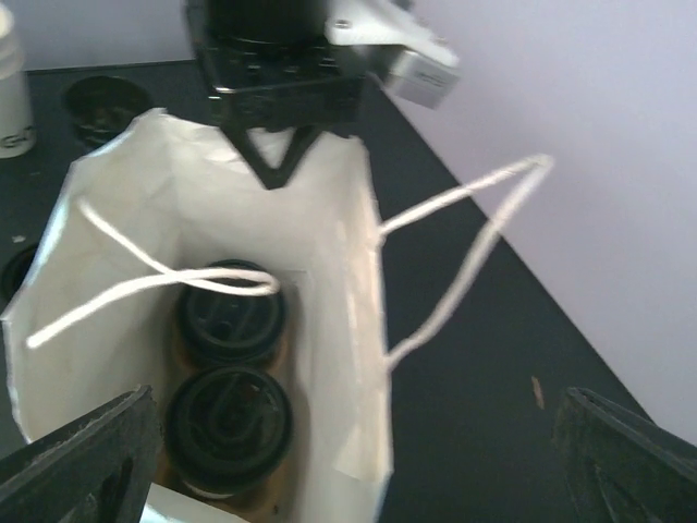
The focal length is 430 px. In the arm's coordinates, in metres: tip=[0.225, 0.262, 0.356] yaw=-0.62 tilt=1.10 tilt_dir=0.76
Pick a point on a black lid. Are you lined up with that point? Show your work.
Black lid: pixel (251, 318)
Where the gripper would land if lowered straight down: (213, 519)
Error right in the picture: about -0.003 m
Error up in the picture: about 0.139 m
Picture right, in the arm's axes = (cos(yaw), sin(yaw)) = (cos(-0.62), sin(-0.62)) = (0.814, -0.581)
Picture up, in the arm's axes = (-sin(yaw), cos(yaw)) = (0.581, 0.814)
Move = error right * picture right + error up * picture up = -0.003 * (0.814, -0.581) + 0.139 * (0.581, 0.814) = (0.078, 0.115) m
New position = tip + move = (0.225, 0.262) + (0.078, 0.115) = (0.303, 0.377) m
Length of the move = sqrt(0.078^2 + 0.115^2) = 0.139 m
Lined up (within 0.02 m)? 0.139 >= 0.02, so no
